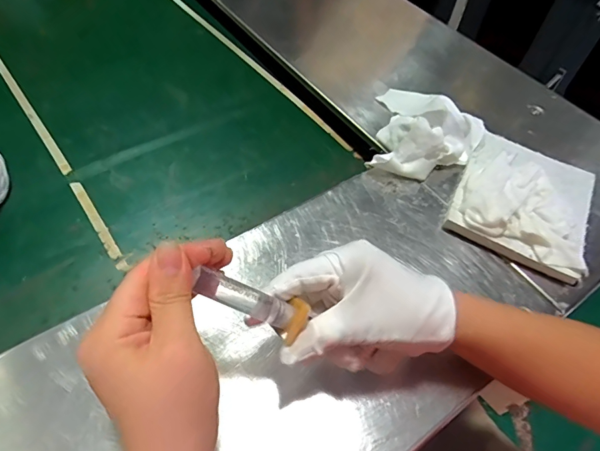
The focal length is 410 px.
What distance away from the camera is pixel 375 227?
1.347ft

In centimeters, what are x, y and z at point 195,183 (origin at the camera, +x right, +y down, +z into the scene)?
(-12.2, -4.9, 47.4)

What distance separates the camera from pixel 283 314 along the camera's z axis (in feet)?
0.847

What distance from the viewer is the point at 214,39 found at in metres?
0.661

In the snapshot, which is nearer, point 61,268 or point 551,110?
point 61,268

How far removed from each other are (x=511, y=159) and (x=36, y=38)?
0.731 metres

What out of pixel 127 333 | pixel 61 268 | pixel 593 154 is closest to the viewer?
pixel 127 333

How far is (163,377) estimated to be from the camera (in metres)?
0.199

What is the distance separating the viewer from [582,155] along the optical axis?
51.0 cm

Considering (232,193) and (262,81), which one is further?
(262,81)

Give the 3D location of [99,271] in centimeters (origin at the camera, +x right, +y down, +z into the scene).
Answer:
(-19.9, 4.5, 40.2)

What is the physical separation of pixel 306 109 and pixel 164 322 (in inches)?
16.89

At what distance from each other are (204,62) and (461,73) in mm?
378

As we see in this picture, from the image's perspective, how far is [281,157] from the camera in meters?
0.509

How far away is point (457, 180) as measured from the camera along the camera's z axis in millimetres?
461

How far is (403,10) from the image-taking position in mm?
694

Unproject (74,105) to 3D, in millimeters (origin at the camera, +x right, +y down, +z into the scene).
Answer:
(-301, -160, 542)

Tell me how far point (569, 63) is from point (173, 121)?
1.709m

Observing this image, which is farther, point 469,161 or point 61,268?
point 469,161

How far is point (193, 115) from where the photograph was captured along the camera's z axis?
53.8cm

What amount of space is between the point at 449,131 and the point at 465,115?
0.139ft

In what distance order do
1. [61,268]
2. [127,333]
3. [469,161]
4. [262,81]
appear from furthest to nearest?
[262,81] → [469,161] → [61,268] → [127,333]

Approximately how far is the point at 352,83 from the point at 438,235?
25.6 centimetres
